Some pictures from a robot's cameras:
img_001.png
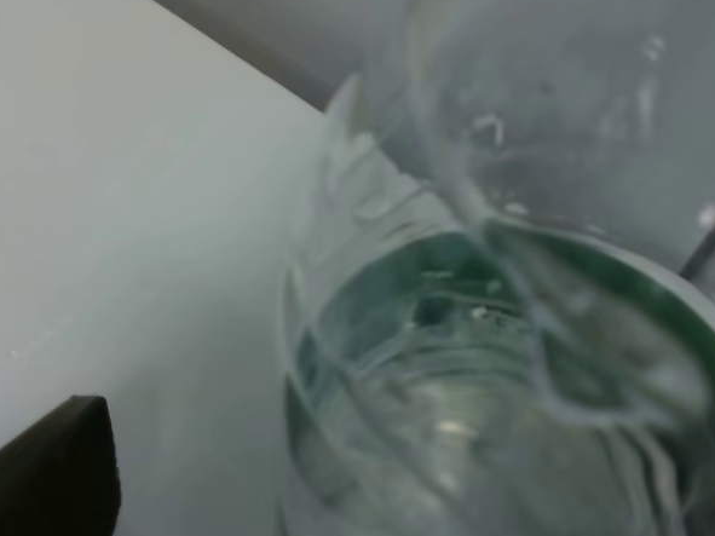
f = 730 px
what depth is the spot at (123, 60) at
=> 0.288 m.
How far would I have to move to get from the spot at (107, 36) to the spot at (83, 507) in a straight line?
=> 0.236 m.
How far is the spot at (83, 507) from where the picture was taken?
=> 0.106 m.
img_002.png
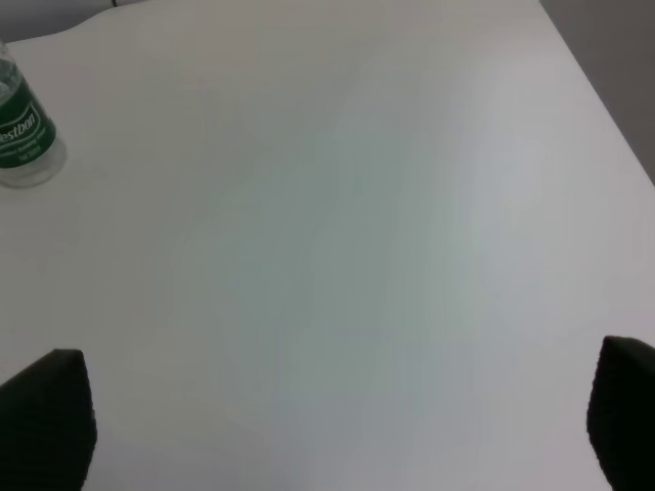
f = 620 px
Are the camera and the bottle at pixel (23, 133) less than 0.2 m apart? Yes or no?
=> No.
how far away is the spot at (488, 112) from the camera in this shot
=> 0.477 m.
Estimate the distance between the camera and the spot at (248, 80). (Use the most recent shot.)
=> 0.495 m.
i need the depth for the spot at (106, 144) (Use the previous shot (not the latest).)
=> 0.257 m.
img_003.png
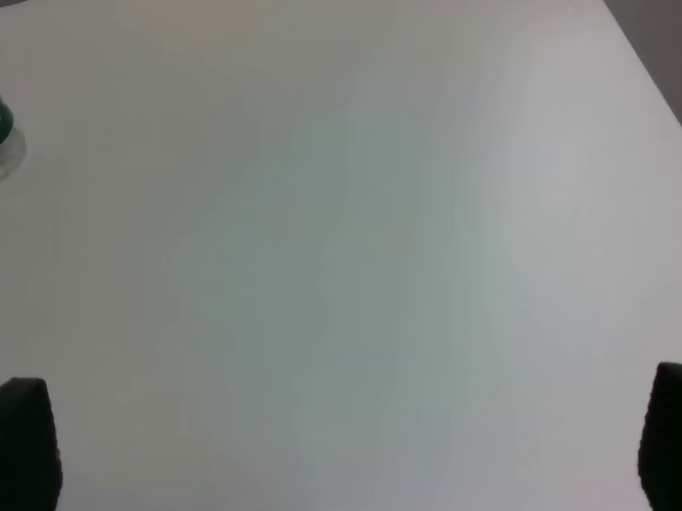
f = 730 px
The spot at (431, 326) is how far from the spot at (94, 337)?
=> 0.167 m.
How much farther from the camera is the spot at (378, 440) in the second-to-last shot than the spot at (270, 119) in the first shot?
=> 0.049 m.
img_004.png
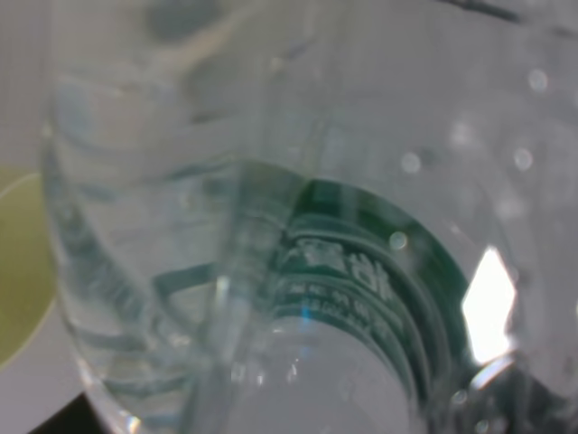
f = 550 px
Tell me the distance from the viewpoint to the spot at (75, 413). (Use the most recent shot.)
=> 0.083 m.
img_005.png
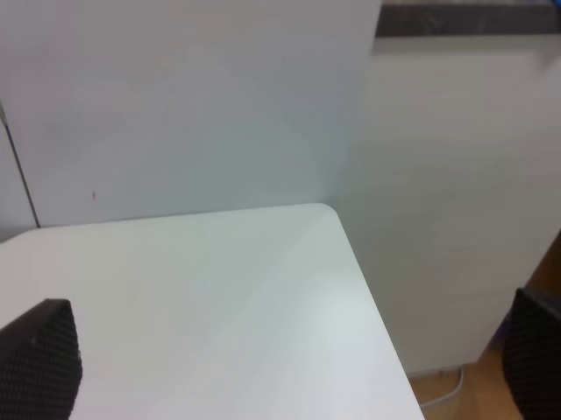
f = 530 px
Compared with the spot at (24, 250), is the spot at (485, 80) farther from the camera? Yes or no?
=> Yes.
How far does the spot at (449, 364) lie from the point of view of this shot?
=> 1.392 m.
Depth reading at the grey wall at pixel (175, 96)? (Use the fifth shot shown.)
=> 0.623 m.
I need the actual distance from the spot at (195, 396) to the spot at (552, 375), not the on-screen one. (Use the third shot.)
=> 0.171 m.
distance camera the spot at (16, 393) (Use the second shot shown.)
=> 0.097 m.
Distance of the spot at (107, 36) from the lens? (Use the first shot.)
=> 0.297 m.
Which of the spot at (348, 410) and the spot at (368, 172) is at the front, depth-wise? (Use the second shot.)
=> The spot at (348, 410).
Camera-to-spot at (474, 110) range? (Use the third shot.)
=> 0.470 m.
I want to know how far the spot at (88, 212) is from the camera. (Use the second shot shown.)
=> 0.409 m.
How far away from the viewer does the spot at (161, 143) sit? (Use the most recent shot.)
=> 0.664 m.
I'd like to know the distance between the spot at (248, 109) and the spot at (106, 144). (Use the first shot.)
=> 0.052 m.
